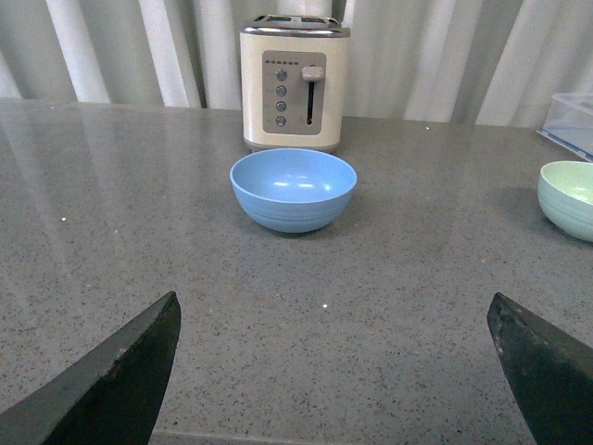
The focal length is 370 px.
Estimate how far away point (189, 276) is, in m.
0.33
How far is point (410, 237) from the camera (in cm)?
39.9
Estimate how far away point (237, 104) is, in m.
0.77
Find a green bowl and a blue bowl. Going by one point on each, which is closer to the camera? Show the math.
Green bowl: pixel (570, 198), depth ~ 38.0 cm
Blue bowl: pixel (294, 190), depth ~ 45.7 cm
Comparison: 38.0 < 45.7
Answer: green bowl
